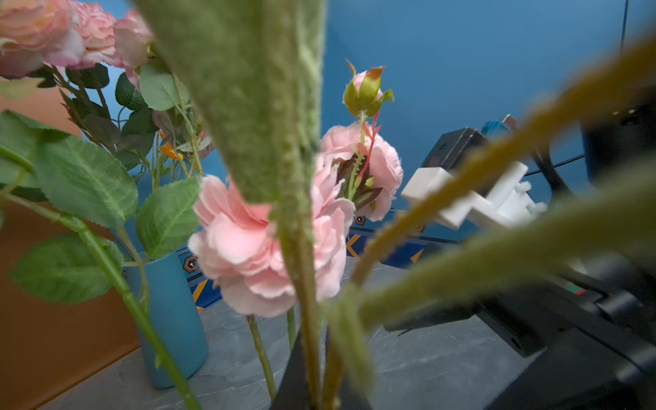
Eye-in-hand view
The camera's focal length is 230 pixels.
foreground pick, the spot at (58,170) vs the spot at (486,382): The spot at (58,170)
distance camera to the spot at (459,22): 0.522 meters
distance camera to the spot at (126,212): 0.134 meters
